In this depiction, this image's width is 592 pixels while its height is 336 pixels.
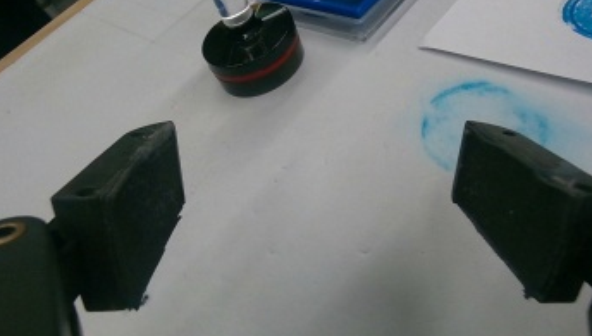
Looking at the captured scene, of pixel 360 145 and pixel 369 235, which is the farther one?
pixel 360 145

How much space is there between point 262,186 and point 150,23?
0.213 m

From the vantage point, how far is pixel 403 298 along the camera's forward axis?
0.120 m

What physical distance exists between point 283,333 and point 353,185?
0.062 meters

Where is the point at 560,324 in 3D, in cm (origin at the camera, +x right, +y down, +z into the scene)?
(7.4, 4.4, 10.3)

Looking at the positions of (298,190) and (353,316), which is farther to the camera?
(298,190)

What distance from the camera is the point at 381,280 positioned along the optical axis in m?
0.126

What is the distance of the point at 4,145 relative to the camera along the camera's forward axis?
0.266 m

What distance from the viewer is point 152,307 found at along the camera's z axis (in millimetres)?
149

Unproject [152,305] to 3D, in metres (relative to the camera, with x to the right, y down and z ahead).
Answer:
(-0.057, 0.055, 0.149)

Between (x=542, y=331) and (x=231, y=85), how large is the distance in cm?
17.0

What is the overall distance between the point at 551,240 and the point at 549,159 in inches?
0.71

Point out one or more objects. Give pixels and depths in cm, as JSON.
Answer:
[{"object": "stamp", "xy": [252, 43], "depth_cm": 19.2}]

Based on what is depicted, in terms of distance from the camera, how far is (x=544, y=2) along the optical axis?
0.175m

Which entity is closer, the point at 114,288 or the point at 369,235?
the point at 114,288

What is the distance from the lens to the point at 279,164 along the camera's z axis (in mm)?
171

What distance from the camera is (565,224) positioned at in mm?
69

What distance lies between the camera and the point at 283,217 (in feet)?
0.504
